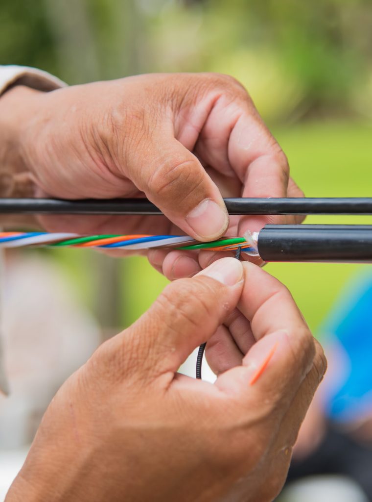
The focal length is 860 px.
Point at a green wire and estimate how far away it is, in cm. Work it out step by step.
Position in the image: (81, 239)
Opposite edges: (49, 245), (117, 235)
Size in the image = sqrt((117 - 49)^2 + (245 - 235)^2) = 69 px
True size: about 3.5 cm
Distance = focal length * true size / size in the image = 860 * 3.5 / 69 = 43.6 cm
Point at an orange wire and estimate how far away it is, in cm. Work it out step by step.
Position in the image: (108, 241)
Opposite edges: (75, 246), (149, 236)
Size in the image = sqrt((149 - 75)^2 + (246 - 236)^2) = 75 px
True size: about 3.8 cm
Distance = focal length * true size / size in the image = 860 * 3.8 / 75 = 43.6 cm
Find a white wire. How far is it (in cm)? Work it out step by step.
Position in the image: (155, 243)
Opposite edges: (107, 248), (193, 239)
Size in the image = sqrt((193 - 107)^2 + (248 - 239)^2) = 86 px
True size: about 4.3 cm
Distance = focal length * true size / size in the image = 860 * 4.3 / 86 = 43.0 cm
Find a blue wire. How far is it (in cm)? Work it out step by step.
Position in the image: (138, 240)
Opposite edges: (97, 246), (178, 235)
Size in the image = sqrt((178 - 97)^2 + (246 - 235)^2) = 82 px
True size: about 4.1 cm
Distance = focal length * true size / size in the image = 860 * 4.1 / 82 = 43.0 cm
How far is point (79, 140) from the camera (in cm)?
47.6
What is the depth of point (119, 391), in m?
0.364
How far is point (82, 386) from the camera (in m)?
0.369
